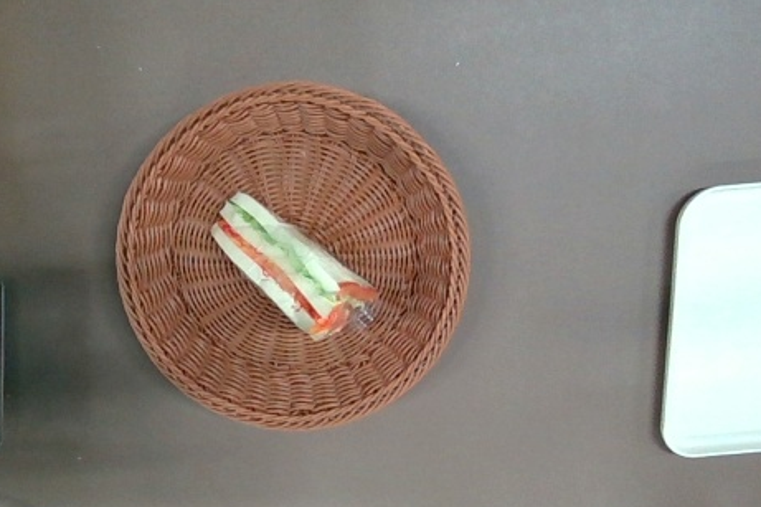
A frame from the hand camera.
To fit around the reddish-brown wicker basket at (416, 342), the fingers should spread 29.3 cm.
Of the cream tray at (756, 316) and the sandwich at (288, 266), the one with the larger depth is the cream tray.
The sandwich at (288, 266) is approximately 5.3 cm in width.
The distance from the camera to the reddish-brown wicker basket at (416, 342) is 56.3 cm.
